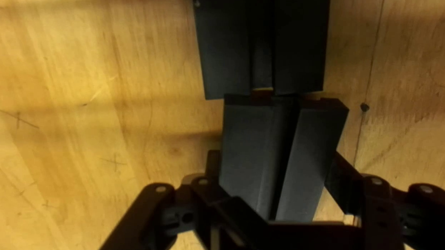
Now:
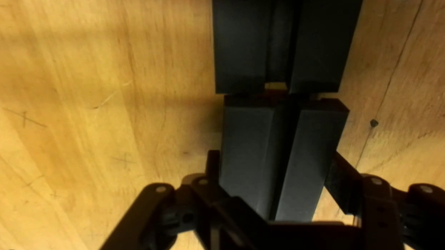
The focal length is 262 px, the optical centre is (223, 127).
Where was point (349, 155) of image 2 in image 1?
[345, 147]
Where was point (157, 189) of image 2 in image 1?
on the gripper
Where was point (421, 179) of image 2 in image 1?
[428, 171]
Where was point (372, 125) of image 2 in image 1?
[363, 109]
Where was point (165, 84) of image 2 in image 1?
[150, 76]
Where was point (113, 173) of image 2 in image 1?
[103, 177]
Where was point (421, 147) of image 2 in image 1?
[421, 133]
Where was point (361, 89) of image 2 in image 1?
[344, 70]
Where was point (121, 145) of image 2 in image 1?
[110, 145]
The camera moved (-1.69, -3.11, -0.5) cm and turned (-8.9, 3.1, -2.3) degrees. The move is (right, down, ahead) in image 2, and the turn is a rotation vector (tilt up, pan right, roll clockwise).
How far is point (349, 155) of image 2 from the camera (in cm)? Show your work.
Same point in image 1: (345, 147)
Lens distortion: small
Without the rotation = (345, 147) rotated by (8.9, -3.1, 2.3) degrees = (328, 111)
Parallax in y = 111 - 155 = -44 px
Pixels from centre = 111 - 127 = -16 px
Depth = (focal length * move down - pixels from centre * move ahead) / parallax = (262 * (-3.11) - (-16) * (-0.5)) / (-44) = (-814.82 - 8) / (-44) = -822.82 / (-44) = 18.7 cm
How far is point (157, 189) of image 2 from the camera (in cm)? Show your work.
Same point in image 1: it moves with the camera, so can't triangulate
Depth by eye ~ 11.0 cm
